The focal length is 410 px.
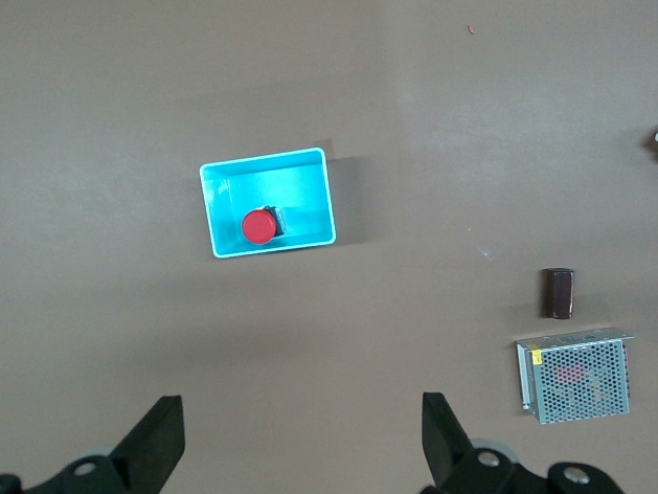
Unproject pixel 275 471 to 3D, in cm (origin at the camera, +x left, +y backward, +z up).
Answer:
(7.6, -57.4, -32.1)

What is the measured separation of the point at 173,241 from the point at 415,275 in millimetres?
326

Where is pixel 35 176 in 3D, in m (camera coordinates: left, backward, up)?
(0.397, -0.545, 0.095)

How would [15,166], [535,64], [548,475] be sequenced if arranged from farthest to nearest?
[15,166] → [535,64] → [548,475]

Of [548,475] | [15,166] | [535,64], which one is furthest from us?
[15,166]

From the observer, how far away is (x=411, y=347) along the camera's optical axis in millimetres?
541

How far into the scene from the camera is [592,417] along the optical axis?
501mm

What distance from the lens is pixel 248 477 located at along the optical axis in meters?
0.578

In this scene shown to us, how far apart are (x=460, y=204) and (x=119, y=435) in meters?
0.578

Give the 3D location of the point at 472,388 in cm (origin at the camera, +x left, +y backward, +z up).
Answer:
(-19.4, -54.2, -19.2)

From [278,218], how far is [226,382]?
24.5cm

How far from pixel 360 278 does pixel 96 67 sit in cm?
43.8

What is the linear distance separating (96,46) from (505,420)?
2.399 ft

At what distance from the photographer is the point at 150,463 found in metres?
0.122

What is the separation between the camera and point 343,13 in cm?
49.7

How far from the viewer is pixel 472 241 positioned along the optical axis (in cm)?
51.9

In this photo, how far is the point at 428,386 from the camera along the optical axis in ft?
1.790

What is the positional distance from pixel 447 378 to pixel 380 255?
19.0cm

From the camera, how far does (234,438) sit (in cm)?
57.2

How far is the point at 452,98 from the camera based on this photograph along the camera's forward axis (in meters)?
0.501

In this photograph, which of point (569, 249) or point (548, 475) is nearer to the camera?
point (548, 475)

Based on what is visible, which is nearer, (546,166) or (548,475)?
(548,475)

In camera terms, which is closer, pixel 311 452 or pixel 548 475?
pixel 548 475
